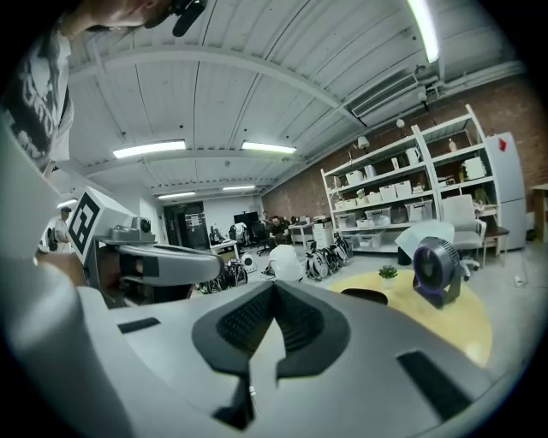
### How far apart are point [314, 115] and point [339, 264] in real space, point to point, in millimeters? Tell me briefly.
The estimated distance from point [339, 264] to point [314, 115] is 2835 millimeters.

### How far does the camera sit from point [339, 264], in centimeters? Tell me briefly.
Point [339, 264] appears at a camera distance of 208 centimeters.

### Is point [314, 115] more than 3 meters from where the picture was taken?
No

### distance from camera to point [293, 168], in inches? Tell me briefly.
Point [293, 168] lies at roughly 173 inches from the camera.

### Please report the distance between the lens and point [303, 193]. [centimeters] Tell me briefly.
From the viewpoint of this photo, point [303, 193] is 421 centimeters away.

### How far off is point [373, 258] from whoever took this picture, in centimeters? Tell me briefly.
Point [373, 258] sits 197 centimeters from the camera.

